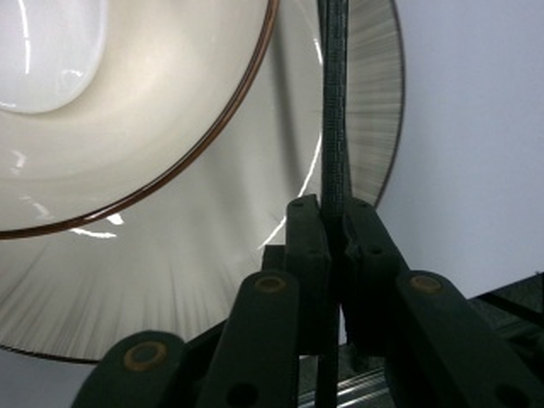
Estimate how far from the lens the bowl at pixel (123, 119) is.
[a] 83 mm
[b] 123 mm
=> b
What is the distance between the camera and the surface at (97, 296)?
[a] 141 mm
[b] 94 mm
=> a
How distant is the bowl at pixel (123, 119) from the surface at (68, 318)?
[a] 74 mm
[b] 127 mm
=> a
What's the straight distance from the surface at (96, 242) over to the surface at (162, 228)?
[a] 11 mm
[b] 24 mm
=> b
Give an estimate of the distance between the surface at (97, 296) and the surface at (87, 43).
[a] 88 mm
[b] 51 mm
=> a
